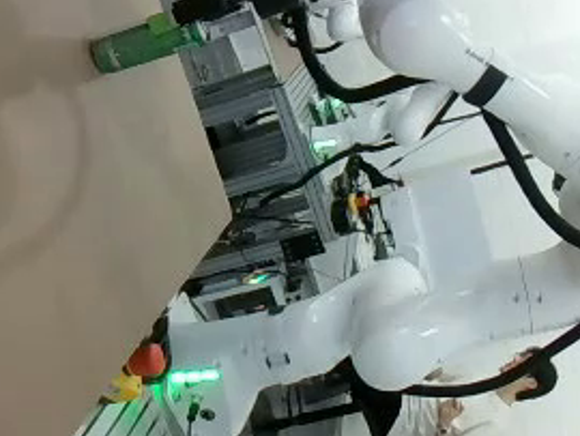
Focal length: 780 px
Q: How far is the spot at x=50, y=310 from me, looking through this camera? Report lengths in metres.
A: About 0.735 m.
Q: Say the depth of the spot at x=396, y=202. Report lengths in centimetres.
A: About 293.5 cm.
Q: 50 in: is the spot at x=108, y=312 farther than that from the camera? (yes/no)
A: No.
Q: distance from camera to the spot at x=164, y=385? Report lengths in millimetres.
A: About 1104 mm.
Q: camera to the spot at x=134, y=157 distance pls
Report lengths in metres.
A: About 1.086 m.
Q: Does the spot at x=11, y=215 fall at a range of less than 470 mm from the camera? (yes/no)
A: No.
